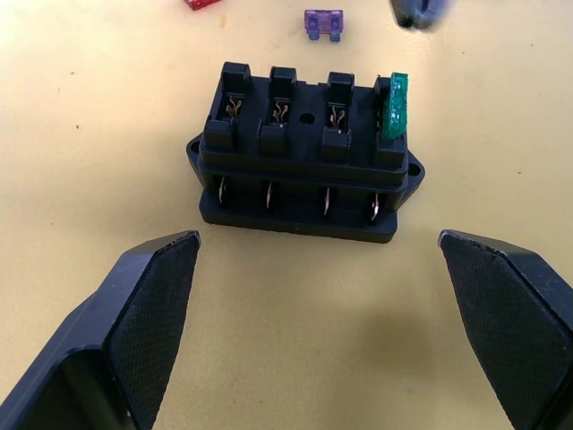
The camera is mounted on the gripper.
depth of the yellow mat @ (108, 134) 0.134 m
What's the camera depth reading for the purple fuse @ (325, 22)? 0.160 m
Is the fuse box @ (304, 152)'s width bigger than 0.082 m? no
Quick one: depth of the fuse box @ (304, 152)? 0.102 m
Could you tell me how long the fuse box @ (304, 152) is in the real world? 0.079 m
